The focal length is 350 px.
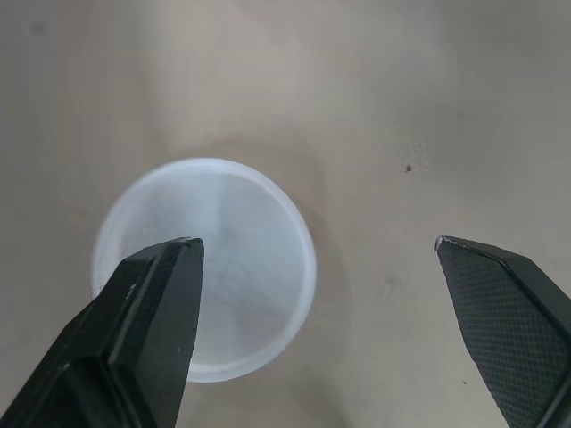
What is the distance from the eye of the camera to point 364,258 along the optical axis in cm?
11.2

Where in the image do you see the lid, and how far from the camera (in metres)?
[223,267], 0.110 metres

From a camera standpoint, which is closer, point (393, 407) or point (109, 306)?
point (109, 306)

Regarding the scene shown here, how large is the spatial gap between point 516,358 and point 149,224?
0.10 m

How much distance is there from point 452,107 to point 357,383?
3.79 inches

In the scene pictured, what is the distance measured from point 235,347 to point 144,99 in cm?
8.6

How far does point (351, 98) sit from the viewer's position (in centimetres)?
11.8

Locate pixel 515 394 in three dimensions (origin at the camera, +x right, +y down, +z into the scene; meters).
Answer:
(0.045, 0.036, 0.069)

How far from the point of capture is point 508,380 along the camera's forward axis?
0.231 ft

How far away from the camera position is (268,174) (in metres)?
0.11

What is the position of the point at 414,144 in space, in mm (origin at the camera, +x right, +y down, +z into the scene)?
(43, -24, 117)

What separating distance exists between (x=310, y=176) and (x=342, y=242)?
0.02 meters

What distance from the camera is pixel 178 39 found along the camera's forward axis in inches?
4.69

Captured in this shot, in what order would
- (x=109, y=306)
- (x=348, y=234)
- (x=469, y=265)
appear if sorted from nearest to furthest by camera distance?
(x=109, y=306) < (x=469, y=265) < (x=348, y=234)

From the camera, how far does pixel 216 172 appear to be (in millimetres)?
112

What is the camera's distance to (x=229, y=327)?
107 millimetres

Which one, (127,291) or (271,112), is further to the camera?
(271,112)

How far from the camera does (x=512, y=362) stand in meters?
0.07
